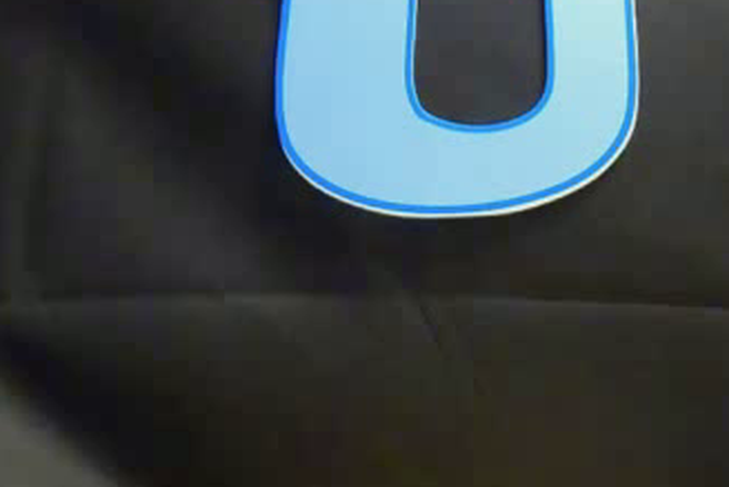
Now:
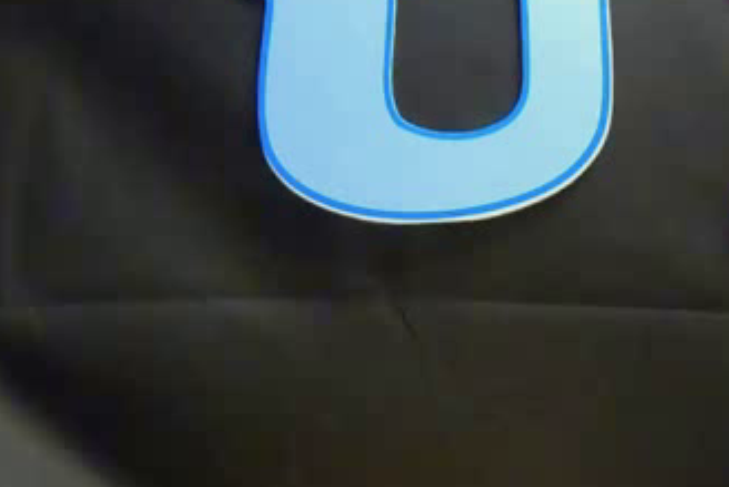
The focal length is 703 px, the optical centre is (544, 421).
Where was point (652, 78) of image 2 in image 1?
[677, 73]
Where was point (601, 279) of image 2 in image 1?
[626, 275]
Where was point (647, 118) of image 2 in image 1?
[673, 114]
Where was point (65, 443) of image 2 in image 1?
[75, 443]
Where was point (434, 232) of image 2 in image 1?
[456, 227]
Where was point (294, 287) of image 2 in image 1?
[312, 283]
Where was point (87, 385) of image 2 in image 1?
[98, 383]
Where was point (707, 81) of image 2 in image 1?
out of view
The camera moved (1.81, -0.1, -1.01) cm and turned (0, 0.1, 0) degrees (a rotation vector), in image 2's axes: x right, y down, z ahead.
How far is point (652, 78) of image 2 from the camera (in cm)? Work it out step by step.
Match in image 1: (677, 73)
Lens distortion: too large to triangulate
Estimated depth ≈ 52.3 cm
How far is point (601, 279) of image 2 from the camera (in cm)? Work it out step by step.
Match in image 1: (626, 275)
Lens distortion: too large to triangulate
Estimated depth ≈ 56.1 cm
